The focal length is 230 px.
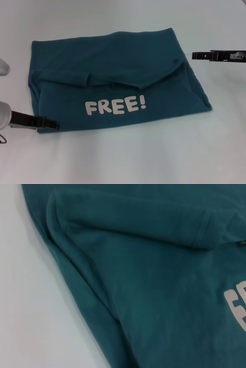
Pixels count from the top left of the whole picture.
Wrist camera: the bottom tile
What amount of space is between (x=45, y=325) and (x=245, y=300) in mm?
216

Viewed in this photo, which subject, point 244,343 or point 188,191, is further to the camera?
point 188,191

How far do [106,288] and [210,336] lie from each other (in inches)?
4.48

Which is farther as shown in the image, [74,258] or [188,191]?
[188,191]

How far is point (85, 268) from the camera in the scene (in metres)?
0.237

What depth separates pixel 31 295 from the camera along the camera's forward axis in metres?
0.210

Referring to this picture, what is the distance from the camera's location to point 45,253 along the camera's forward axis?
0.765 feet

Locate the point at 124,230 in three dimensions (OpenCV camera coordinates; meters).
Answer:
(0.004, -0.052, 0.261)

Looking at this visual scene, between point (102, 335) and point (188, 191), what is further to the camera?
point (188, 191)

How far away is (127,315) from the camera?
223 mm

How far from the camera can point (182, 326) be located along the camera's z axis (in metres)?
0.234

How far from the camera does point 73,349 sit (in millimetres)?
199

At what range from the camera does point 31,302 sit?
0.682 feet

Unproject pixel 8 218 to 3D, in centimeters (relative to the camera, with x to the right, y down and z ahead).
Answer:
(-11.3, -5.9, 23.8)

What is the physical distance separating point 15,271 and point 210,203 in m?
0.270

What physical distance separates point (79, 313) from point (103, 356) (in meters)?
0.044

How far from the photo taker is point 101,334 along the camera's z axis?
211 millimetres
